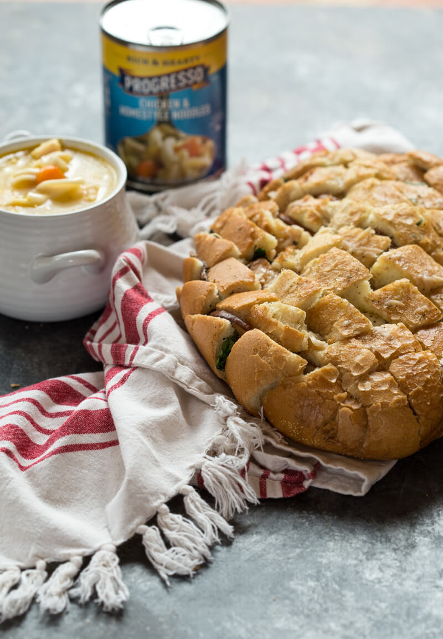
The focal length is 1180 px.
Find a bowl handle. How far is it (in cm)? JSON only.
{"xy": [65, 262], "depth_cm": 73.0}
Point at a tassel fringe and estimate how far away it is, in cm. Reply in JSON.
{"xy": [102, 581], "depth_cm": 62.1}
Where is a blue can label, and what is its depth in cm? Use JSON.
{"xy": [166, 110], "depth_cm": 84.3}
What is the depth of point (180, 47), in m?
0.815
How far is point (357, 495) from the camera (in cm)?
67.1
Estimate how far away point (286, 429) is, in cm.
67.5
